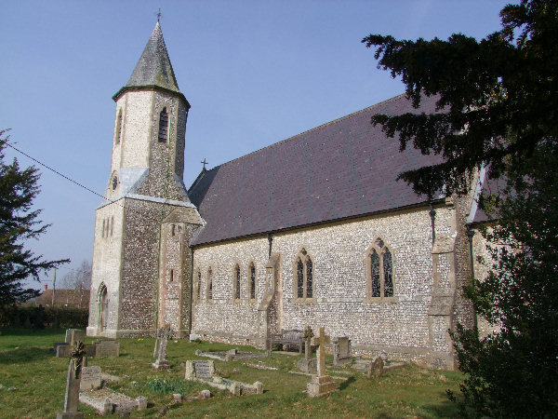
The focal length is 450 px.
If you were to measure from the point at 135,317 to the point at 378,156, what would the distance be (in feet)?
49.1

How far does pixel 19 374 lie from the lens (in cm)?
1242

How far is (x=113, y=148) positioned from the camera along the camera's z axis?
27.5 meters

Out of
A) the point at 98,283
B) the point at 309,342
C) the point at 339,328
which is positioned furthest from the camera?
the point at 98,283

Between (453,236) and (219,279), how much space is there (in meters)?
12.8

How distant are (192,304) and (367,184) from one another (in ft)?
41.3

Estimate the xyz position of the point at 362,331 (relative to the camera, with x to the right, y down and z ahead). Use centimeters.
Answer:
(299, 440, 1627)

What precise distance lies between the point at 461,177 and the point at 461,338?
2115mm

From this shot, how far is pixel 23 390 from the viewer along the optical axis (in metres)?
10.5

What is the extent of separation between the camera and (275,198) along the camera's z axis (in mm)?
22359

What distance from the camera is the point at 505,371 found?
455 centimetres

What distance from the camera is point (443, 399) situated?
9625mm

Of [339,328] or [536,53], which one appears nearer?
[536,53]

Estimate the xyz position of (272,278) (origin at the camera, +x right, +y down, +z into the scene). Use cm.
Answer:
(-26, 303, 1981)

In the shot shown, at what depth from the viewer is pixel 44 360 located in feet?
49.5

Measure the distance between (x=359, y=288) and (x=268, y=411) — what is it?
857 centimetres

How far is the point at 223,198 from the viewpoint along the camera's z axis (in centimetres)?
2673

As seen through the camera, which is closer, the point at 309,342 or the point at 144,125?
the point at 309,342

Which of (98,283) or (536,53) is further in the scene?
(98,283)

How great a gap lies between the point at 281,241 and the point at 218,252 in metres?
4.91

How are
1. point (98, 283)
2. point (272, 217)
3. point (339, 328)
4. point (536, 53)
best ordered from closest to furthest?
point (536, 53)
point (339, 328)
point (272, 217)
point (98, 283)

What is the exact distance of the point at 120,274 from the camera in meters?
23.8

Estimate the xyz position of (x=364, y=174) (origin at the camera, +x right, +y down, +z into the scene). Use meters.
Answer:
(3.51, -1.44, 18.66)
